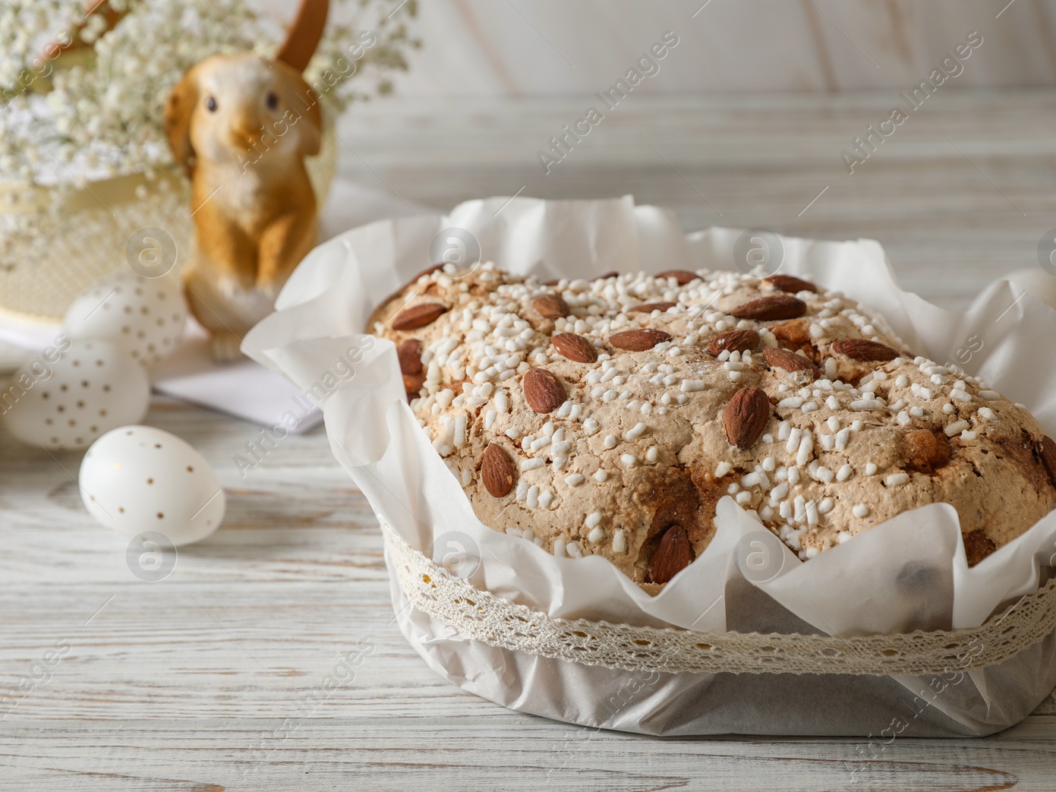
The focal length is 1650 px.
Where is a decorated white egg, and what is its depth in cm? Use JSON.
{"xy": [151, 485], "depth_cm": 60.7}
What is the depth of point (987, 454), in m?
0.516
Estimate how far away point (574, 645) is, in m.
0.515
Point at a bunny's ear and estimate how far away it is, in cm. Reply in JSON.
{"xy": [181, 117], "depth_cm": 72.6}
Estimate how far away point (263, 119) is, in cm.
70.9
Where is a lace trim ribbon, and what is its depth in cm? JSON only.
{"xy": [726, 646], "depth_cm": 50.5}
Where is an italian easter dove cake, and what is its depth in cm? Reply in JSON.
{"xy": [702, 413], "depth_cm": 53.0}
